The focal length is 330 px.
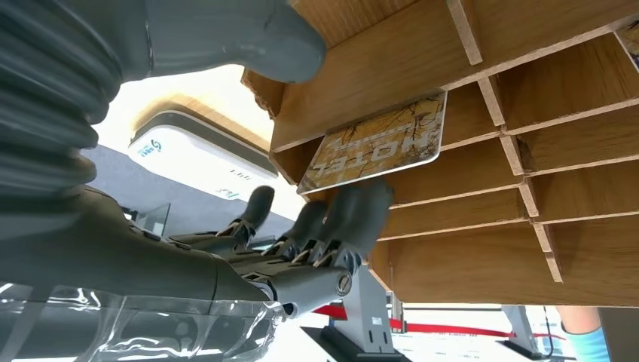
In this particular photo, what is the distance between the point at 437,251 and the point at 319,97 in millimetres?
129

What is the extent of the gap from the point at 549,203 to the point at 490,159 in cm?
3.3

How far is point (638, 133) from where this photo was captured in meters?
0.11

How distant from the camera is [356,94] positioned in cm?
13.7

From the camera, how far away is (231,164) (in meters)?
0.29

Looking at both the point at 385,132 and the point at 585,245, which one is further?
the point at 585,245

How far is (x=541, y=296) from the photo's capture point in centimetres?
16.9

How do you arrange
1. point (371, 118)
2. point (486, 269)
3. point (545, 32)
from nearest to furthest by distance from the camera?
point (545, 32) → point (371, 118) → point (486, 269)

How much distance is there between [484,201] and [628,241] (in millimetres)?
71

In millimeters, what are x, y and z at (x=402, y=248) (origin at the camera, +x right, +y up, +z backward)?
(59, -45, -229)

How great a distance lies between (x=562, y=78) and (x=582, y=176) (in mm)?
52

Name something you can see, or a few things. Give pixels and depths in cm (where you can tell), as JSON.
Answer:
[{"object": "grey ribbed cover", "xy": [46, 99]}, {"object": "patterned hotel key card", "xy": [376, 145], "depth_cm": 11.2}]

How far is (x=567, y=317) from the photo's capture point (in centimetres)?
66.6

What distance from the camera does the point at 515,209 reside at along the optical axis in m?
0.15

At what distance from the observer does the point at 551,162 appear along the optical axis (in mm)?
124

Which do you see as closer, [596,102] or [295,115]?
[596,102]

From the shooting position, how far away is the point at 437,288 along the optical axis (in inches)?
8.05

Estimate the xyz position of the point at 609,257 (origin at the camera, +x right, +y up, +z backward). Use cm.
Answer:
(14.2, -3.6, -15.7)
